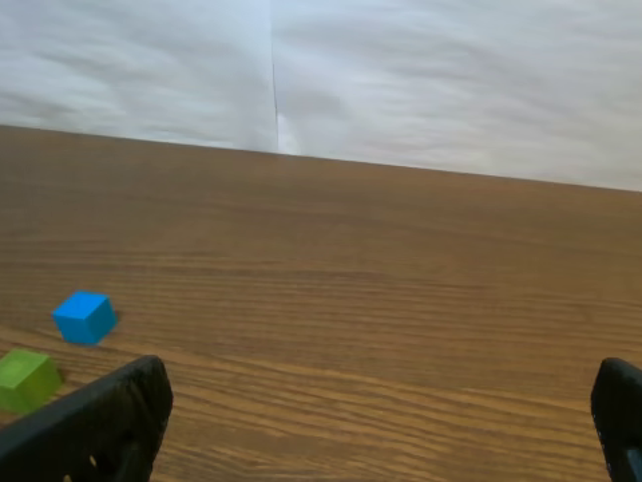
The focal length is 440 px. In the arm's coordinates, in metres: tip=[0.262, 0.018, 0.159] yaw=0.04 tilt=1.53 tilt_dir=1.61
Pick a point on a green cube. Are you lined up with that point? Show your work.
Green cube: pixel (22, 380)
Going straight down, the gripper lands: below the image
Offset right in the image ~ -0.210 m
Offset up in the image ~ 0.107 m
Image right, in the arm's axes = (cos(yaw), sin(yaw)) = (cos(0.04), sin(0.04)) = (0.999, 0.040)
Image up, in the arm's axes = (-sin(yaw), cos(yaw)) = (-0.040, 0.999)
Move = offset right * image right + offset up * image up = -0.210 * (0.999, 0.040) + 0.107 * (-0.040, 0.999) = (-0.214, 0.098) m
Target = tip + move = (0.262, 0.018) + (-0.214, 0.098) = (0.048, 0.116) m
Distance to move = sqrt((-0.214)**2 + 0.098**2) = 0.235 m
Lined up (within 0.02 m)? 0.235 >= 0.02, so no
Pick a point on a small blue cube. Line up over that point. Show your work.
Small blue cube: pixel (83, 316)
Going straight down, the gripper lands: below the image
Offset right in the image ~ -0.210 m
Offset up in the image ~ 0.170 m
Image right, in the arm's axes = (cos(yaw), sin(yaw)) = (cos(0.04), sin(0.04)) = (0.999, 0.040)
Image up, in the arm's axes = (-sin(yaw), cos(yaw)) = (-0.040, 0.999)
Move = offset right * image right + offset up * image up = -0.210 * (0.999, 0.040) + 0.170 * (-0.040, 0.999) = (-0.217, 0.161) m
Target = tip + move = (0.262, 0.018) + (-0.217, 0.161) = (0.045, 0.179) m
Distance to move = sqrt((-0.217)**2 + 0.161**2) = 0.270 m
Lined up to begin with (within 0.02 m)? 0.270 >= 0.02, so no
